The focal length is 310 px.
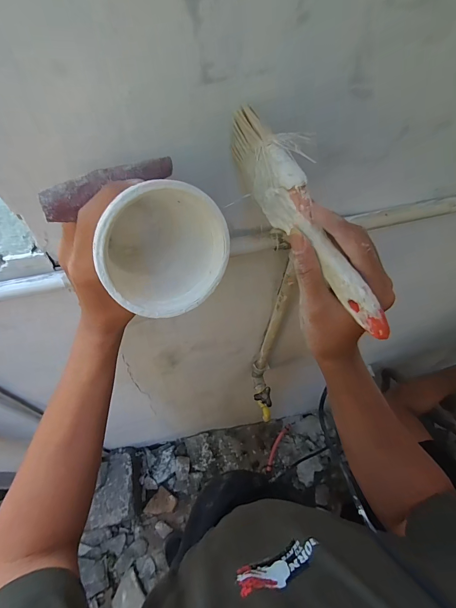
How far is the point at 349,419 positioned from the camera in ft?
1.05

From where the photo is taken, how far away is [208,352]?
0.70m

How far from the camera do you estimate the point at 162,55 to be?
0.735ft

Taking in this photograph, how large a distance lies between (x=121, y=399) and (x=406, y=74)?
130.5 centimetres

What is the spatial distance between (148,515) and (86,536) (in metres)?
0.25

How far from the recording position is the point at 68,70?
0.707ft

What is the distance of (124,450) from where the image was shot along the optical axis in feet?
4.23

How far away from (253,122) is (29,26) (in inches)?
6.14

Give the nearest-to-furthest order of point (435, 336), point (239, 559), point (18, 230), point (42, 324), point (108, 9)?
point (108, 9) → point (239, 559) → point (18, 230) → point (42, 324) → point (435, 336)

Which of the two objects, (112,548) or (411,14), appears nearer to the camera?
(411,14)

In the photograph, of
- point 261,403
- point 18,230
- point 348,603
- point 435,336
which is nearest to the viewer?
point 348,603

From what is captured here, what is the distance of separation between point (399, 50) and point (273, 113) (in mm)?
115

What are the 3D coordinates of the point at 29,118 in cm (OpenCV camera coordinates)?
(-14.9, -13.9, 23.6)

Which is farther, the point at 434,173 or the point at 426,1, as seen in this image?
the point at 434,173

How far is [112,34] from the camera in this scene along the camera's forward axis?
20.7cm

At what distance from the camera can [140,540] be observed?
4.161 feet

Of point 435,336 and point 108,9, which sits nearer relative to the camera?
point 108,9

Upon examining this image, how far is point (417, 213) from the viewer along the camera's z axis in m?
0.40

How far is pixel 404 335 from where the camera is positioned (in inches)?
50.94

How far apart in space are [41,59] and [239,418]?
4.665 feet

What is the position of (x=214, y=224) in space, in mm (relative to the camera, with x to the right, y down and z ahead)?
(-9, -56, 219)

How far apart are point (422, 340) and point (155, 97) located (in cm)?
134.8

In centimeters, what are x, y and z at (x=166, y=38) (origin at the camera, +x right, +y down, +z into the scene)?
(-4.3, -18.3, 21.7)
